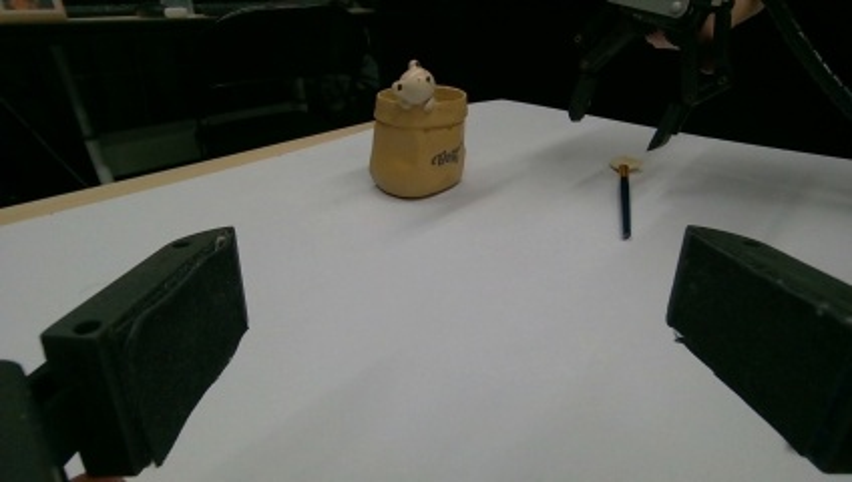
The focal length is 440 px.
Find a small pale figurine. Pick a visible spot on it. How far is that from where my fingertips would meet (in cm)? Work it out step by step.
Where the fingertips would meet: at (464, 248), depth ≈ 11.2 cm
Small pale figurine: at (412, 89), depth ≈ 31.5 cm
Forward = object depth - fingertip depth = 31.5 - 11.2 = 20.3 cm
Right of the fingertips ≈ -1.9 cm
Down from the fingertips ≈ -11.2 cm
Straight-line distance = √(forward² + right² + down²) = √(20.3² + (-1.9)² + (-11.2)²) = 23.3 cm
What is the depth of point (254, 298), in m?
0.247
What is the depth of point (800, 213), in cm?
35.0
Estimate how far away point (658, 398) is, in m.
0.189
